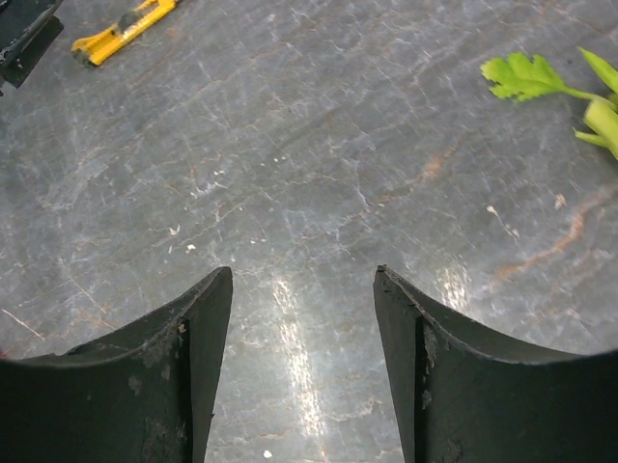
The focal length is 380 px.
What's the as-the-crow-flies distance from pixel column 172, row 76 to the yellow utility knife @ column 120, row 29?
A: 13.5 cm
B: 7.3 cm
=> B
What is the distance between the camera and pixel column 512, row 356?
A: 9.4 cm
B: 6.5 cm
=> B
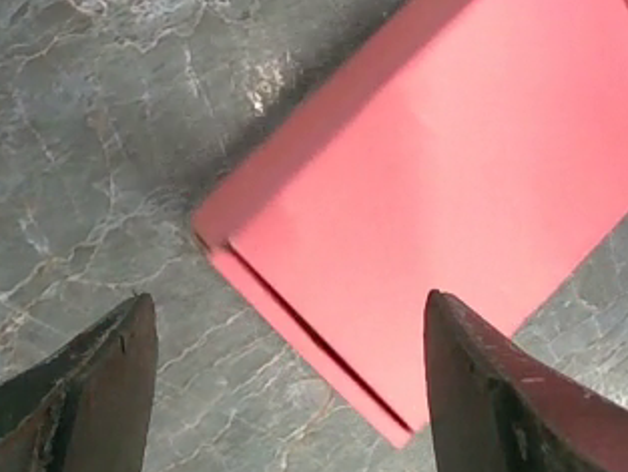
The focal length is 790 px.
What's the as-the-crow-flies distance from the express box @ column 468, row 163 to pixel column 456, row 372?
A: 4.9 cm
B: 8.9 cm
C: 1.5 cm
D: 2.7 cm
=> B
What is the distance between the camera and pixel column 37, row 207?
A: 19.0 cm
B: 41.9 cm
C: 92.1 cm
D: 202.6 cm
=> A
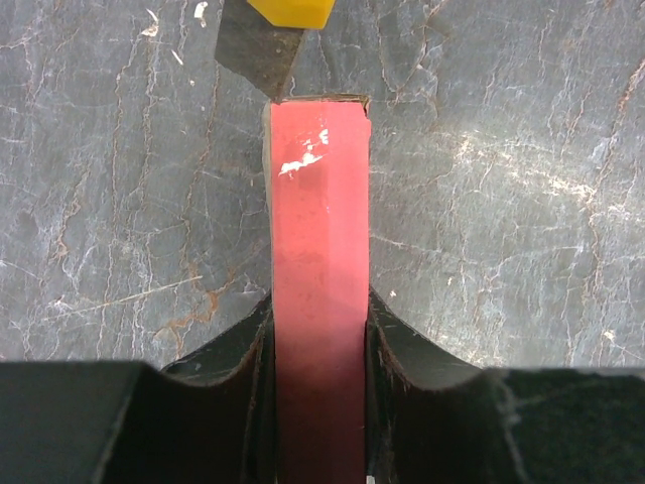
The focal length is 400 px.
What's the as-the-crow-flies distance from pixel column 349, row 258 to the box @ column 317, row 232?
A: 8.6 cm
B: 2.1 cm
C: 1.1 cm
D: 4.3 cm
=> C
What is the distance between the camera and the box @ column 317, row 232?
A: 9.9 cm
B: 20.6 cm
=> A
